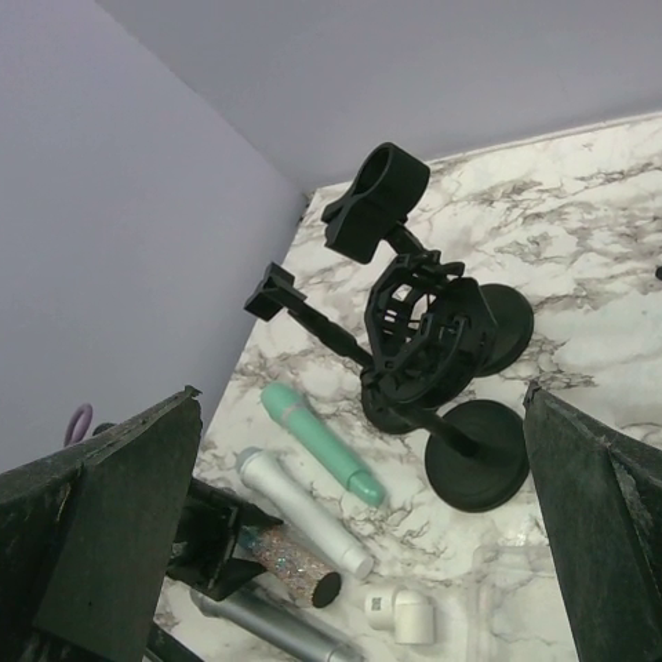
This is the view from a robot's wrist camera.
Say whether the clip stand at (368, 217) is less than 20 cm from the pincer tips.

No

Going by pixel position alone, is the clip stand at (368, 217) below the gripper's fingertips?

No

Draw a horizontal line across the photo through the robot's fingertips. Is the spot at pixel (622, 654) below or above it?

Below

